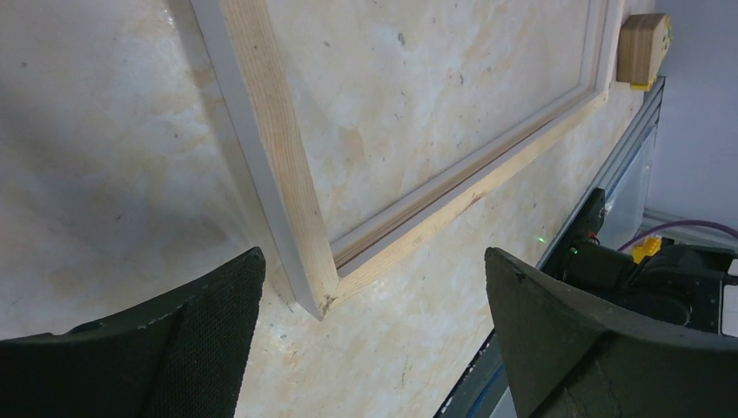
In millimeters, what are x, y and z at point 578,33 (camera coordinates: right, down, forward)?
(169, -146, 310)

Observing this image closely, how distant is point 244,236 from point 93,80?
74mm

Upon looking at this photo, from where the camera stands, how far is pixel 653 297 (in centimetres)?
35.3

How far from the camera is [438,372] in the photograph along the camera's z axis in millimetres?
322

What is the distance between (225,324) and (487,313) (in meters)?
0.299

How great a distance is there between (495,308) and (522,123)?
0.199 metres

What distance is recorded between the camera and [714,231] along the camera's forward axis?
0.608 metres

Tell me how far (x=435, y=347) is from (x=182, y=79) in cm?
26.4

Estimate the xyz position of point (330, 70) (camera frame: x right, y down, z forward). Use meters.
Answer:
(-0.019, -0.059, 0.160)

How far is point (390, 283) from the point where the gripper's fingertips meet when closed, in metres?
0.092

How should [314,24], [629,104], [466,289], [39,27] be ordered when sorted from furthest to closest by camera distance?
[629,104]
[466,289]
[314,24]
[39,27]

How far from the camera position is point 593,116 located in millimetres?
396

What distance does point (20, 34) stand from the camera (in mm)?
95

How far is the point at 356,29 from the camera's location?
0.162m

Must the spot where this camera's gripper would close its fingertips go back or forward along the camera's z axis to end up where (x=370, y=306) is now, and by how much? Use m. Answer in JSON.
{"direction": "forward", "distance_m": 0.080}

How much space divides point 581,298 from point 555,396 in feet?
0.082

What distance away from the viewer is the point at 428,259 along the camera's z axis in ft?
0.846

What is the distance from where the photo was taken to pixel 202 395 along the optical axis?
0.310ft

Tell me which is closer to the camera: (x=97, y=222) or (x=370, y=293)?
(x=97, y=222)

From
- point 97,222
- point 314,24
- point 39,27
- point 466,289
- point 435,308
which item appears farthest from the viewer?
point 466,289

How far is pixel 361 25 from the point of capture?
164mm

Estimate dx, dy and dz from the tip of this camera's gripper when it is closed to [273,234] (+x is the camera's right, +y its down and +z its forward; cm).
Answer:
(-4.3, -0.9, 0.9)

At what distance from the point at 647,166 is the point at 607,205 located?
0.174 metres

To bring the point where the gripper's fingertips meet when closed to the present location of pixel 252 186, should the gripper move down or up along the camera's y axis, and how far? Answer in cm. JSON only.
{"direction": "up", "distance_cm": 2.8}

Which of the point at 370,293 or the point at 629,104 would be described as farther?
the point at 629,104

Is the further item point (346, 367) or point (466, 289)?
point (466, 289)

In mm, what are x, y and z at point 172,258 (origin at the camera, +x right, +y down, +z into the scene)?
(-75, 18, 139)
